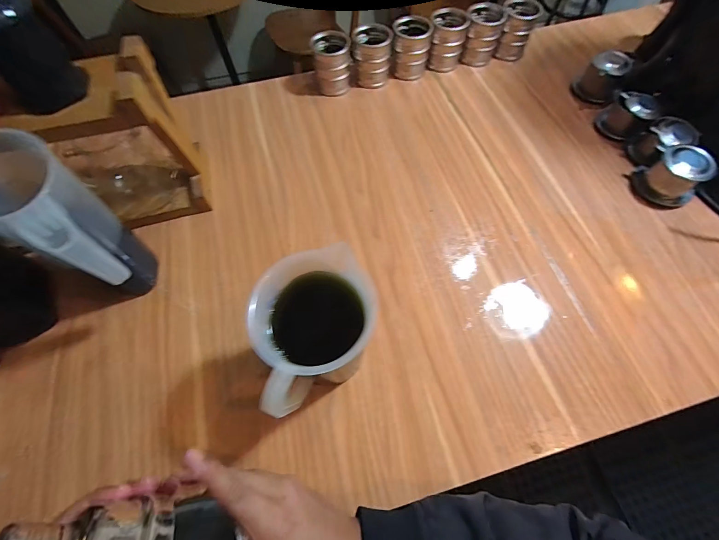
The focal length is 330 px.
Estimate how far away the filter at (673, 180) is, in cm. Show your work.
Edges: (641, 199), (711, 155)
Actual size ≈ 13.4 cm
Size in pixels = sqrt((711 - 641)^2 + (199 - 155)^2) = 83 px
Depth = focal length * actual size / size in pixels = 330 * 13.4 / 83 = 53.3 cm
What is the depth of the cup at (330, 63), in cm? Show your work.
Edges: (328, 30), (338, 95)
Actual size ≈ 13.5 cm
Size in pixels = sqrt((338 - 328)^2 + (95 - 30)^2) = 66 px
Depth = focal length * actual size / size in pixels = 330 * 13.5 / 66 = 67.5 cm
